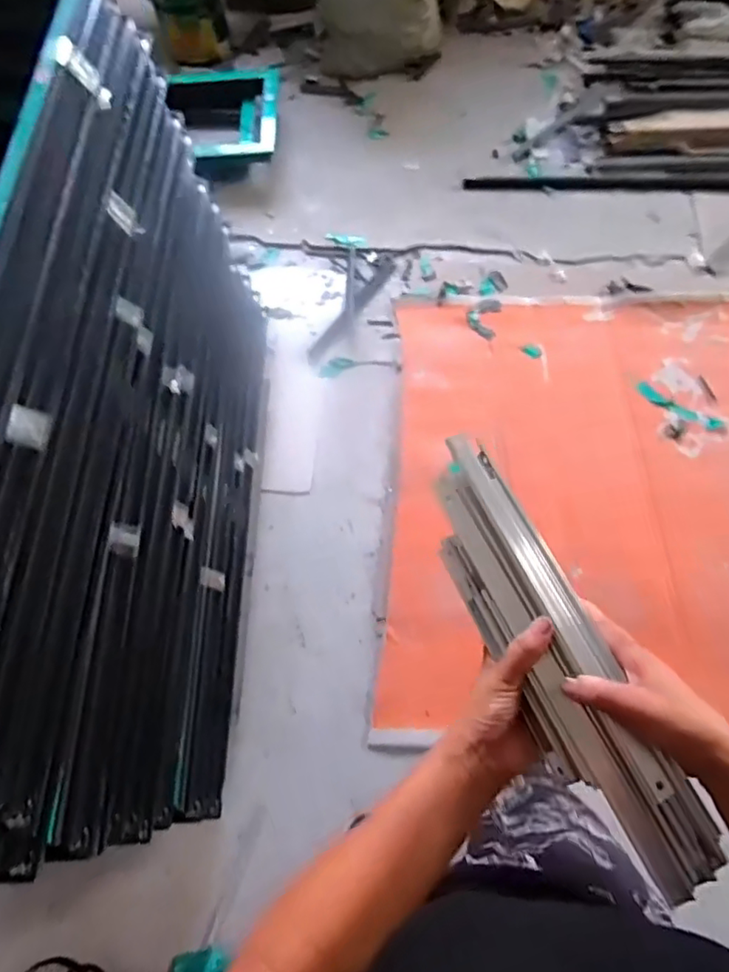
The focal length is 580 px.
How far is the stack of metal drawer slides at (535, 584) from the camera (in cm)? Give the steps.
Edge pixels: (438, 475), (693, 896)
Physical size: about 41.0 cm
Size in pixels = sqrt((693 - 438)^2 + (896 - 475)^2) = 492 px
Distance from the camera = focal length * physical size / size in pixels = 580 * 41.0 / 492 = 48.3 cm
